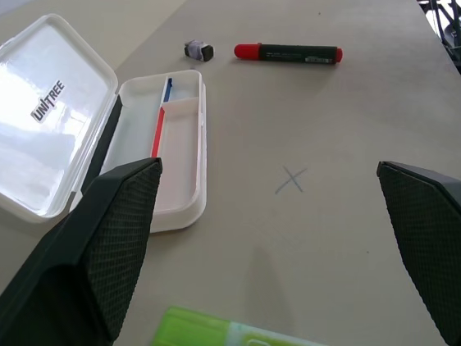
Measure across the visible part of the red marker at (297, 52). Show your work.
Real span ≈ 12.8 cm
Opposite edges: (234, 50), (342, 55)
Apparent span = √((342 - 234)² + (55 - 50)²) = 108 px
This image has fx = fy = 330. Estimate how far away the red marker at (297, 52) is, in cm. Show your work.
Distance = focal length × real span / apparent span = 330 × 12.8 / 108 = 39.1 cm
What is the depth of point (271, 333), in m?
0.154
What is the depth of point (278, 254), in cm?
18.9
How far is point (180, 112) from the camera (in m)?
0.312
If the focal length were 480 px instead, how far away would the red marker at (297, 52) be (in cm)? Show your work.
Distance = focal length × real span / apparent span = 480 × 12.8 / 108 = 56.9 cm
